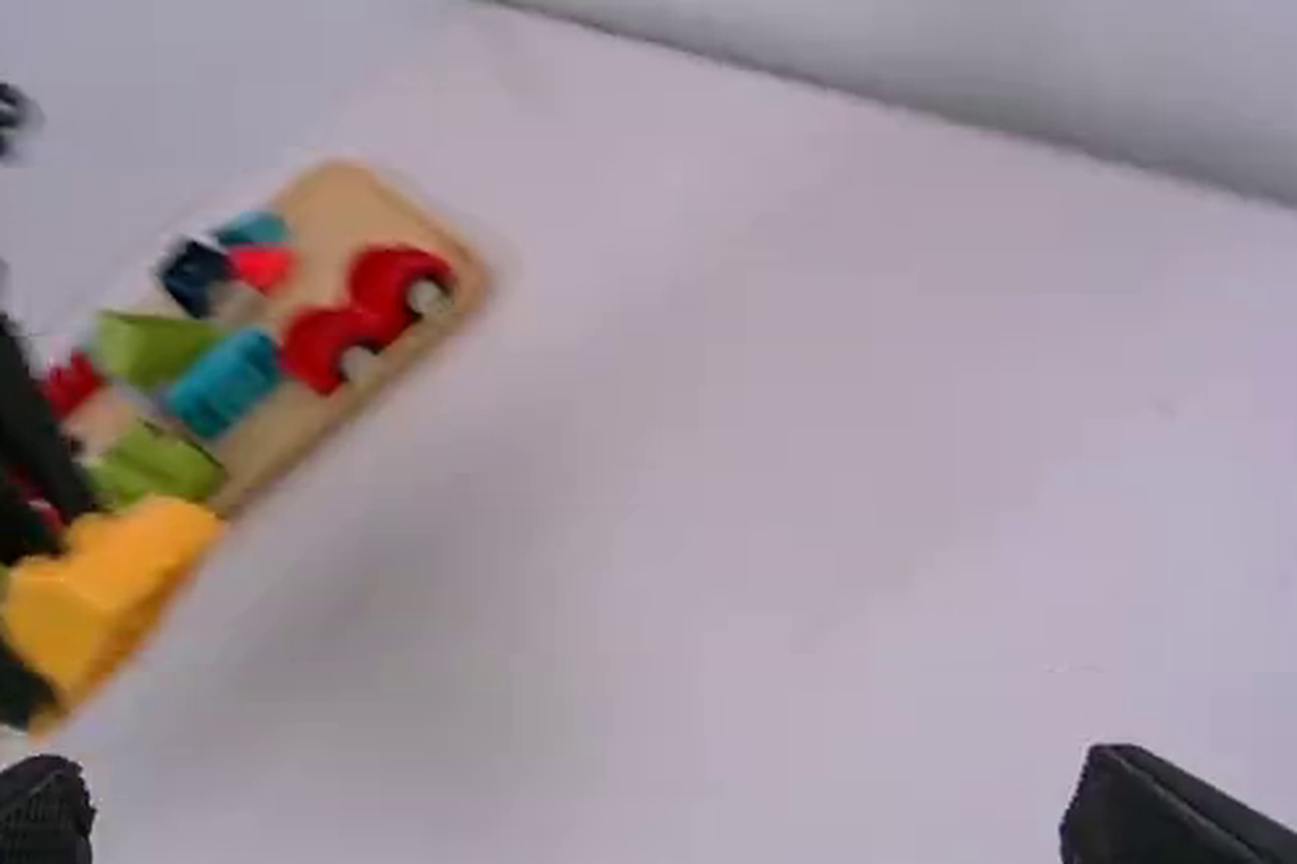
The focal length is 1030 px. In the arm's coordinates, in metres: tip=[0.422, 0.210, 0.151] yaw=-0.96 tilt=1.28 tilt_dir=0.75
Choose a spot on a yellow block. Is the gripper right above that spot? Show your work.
Yellow block: pixel (77, 615)
Where the gripper would land: below the picture
Offset right in the picture ≈ -0.118 m
Offset up in the picture ≈ 0.073 m
Picture right, in the arm's axes = (cos(yaw), sin(yaw)) = (cos(-0.96), sin(-0.96)) = (0.574, -0.819)
Picture up, in the arm's axes = (-sin(yaw), cos(yaw)) = (0.819, 0.574)
Move = offset right · picture right + offset up · picture up = -0.118 · (0.574, -0.819) + 0.073 · (0.819, 0.574) = (-0.008, 0.139) m
Goal = tip + move = (0.422, 0.210) + (-0.008, 0.139) = (0.414, 0.349) m
Distance to move = √((-0.008)² + 0.139²) = 0.139 m
Lined up (within 0.02 m)? 0.139 ≥ 0.02, so no
